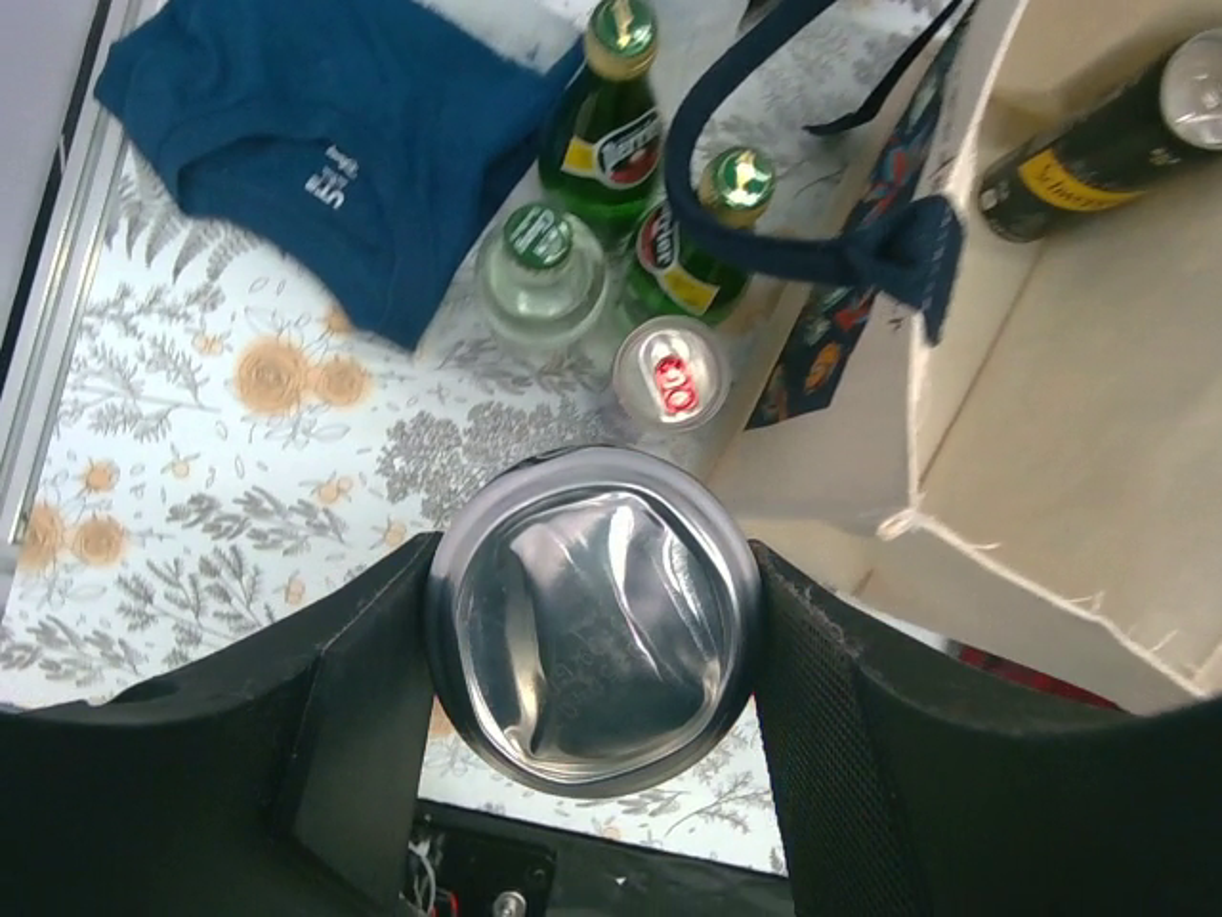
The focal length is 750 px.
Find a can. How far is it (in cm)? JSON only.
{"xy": [1156, 125], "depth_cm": 34.0}
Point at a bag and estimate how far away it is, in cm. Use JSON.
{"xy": [1028, 463], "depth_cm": 40.1}
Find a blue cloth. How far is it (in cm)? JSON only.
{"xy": [354, 132], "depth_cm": 44.0}
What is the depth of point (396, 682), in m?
0.116
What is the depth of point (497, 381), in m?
0.459
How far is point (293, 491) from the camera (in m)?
0.451
